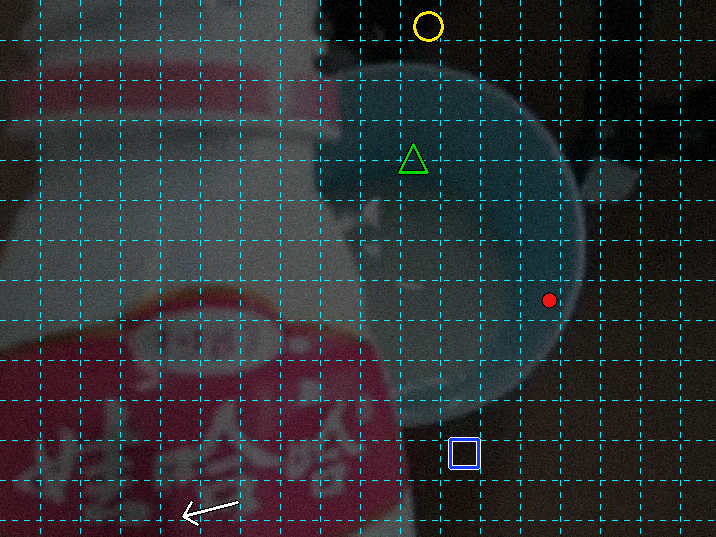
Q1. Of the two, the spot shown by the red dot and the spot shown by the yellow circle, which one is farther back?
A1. spot shown by the yellow circle

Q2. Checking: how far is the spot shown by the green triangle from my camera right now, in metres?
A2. 0.219

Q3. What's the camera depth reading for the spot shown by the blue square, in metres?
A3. 0.244

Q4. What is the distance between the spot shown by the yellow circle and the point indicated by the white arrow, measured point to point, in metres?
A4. 0.171

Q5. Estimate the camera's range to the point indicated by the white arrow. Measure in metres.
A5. 0.079

